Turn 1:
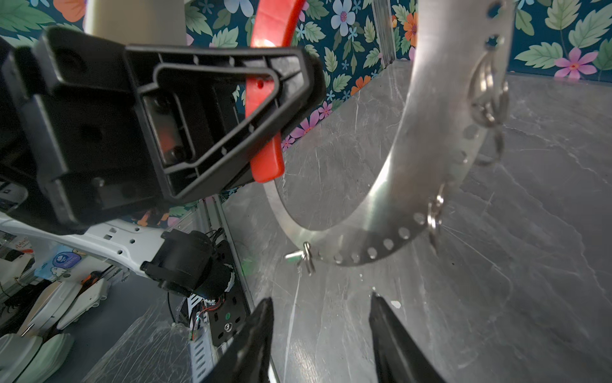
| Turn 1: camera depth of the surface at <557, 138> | 35 cm |
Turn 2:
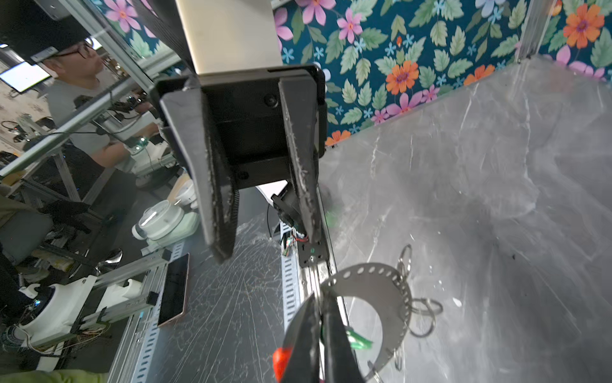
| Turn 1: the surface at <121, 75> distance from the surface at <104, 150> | 3 cm |
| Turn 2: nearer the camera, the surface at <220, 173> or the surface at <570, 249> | the surface at <220, 173> |
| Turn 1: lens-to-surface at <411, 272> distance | 32 cm |
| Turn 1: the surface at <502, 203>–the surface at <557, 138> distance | 15 cm |
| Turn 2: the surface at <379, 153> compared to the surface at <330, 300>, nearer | the surface at <330, 300> |
